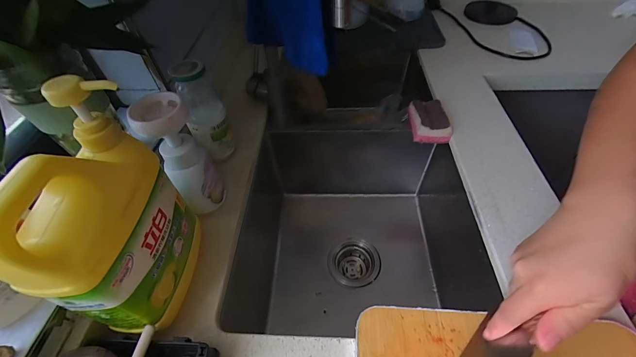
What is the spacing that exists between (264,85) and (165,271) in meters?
0.41

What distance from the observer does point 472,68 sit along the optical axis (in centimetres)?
68.5

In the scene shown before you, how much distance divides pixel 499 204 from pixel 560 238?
20.7 centimetres

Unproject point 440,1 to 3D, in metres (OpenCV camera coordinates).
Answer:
(0.368, -0.535, 0.871)

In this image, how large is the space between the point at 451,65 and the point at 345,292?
1.914ft

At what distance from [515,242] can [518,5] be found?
2.867ft

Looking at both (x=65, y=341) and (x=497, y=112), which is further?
(x=497, y=112)

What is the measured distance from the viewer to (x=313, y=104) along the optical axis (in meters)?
0.65

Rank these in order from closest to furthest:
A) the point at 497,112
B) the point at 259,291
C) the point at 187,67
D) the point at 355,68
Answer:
1. the point at 187,67
2. the point at 497,112
3. the point at 355,68
4. the point at 259,291

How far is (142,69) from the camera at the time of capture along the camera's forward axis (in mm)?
424

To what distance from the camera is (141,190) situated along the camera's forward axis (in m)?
0.27

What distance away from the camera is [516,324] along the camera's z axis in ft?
0.80

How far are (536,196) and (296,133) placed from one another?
0.42m

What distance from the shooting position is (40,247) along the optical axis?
0.643 feet

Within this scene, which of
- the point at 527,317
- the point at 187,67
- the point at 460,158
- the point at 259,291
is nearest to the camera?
the point at 527,317

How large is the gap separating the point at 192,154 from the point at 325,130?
0.900 feet

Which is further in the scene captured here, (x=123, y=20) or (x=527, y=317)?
(x=123, y=20)

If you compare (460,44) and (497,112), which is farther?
(460,44)

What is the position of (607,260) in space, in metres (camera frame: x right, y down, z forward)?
(0.213, 0.061, 0.213)

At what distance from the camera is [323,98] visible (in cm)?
65.6

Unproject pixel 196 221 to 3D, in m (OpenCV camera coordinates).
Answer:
(-0.167, 0.059, 0.397)

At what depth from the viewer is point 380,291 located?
561mm

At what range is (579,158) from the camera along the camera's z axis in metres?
0.27
